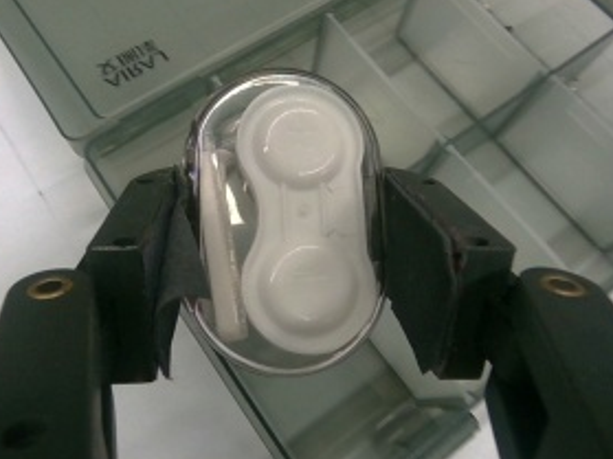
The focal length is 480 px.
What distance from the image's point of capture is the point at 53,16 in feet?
0.675

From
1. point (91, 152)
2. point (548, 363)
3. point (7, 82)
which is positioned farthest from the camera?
point (7, 82)

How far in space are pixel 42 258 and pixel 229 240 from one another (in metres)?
0.109

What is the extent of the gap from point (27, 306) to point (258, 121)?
58mm

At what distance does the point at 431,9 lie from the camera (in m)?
0.197

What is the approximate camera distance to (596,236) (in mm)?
196

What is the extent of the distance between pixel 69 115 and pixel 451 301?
0.559 feet

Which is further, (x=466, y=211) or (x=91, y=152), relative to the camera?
(x=91, y=152)

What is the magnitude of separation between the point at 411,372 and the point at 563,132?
0.102 metres

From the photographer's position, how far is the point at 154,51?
185 millimetres

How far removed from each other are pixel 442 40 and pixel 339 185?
128 mm

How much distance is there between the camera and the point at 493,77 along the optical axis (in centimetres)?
19.2

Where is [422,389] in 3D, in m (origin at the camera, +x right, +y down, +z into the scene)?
(0.039, 0.054, 0.164)

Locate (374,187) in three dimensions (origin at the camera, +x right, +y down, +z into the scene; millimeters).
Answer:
(15, -9, 109)

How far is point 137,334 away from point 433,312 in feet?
0.173

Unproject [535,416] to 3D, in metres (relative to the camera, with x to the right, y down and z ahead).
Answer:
(0.033, 0.028, 0.073)

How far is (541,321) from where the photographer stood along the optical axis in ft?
0.231

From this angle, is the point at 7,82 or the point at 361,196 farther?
the point at 7,82

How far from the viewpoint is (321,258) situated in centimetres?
10.1

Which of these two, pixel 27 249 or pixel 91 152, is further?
pixel 27 249

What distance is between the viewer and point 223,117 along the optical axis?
0.348 ft

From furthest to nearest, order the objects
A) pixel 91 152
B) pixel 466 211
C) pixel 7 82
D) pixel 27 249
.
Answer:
pixel 7 82 → pixel 27 249 → pixel 91 152 → pixel 466 211

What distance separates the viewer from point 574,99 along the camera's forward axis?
0.171 meters
